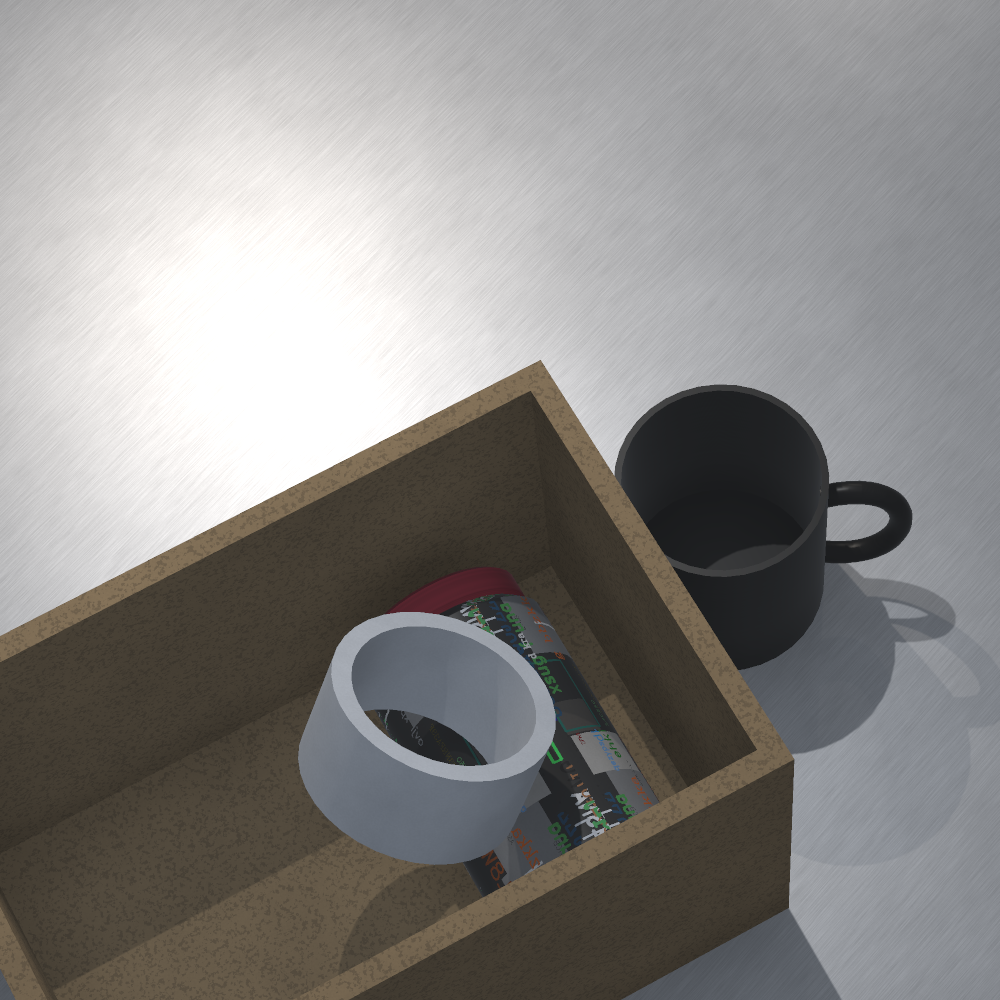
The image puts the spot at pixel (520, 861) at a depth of 1.38 m.
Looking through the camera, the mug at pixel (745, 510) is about 1.53 m away.
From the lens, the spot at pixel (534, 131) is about 1.63 m away.
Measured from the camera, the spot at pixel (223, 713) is 1.48 m away.
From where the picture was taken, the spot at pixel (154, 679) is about 1.41 m away.
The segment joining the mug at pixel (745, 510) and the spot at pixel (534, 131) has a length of 0.23 m.
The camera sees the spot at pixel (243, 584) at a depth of 1.38 m.
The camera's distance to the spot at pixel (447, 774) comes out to 1.30 m.
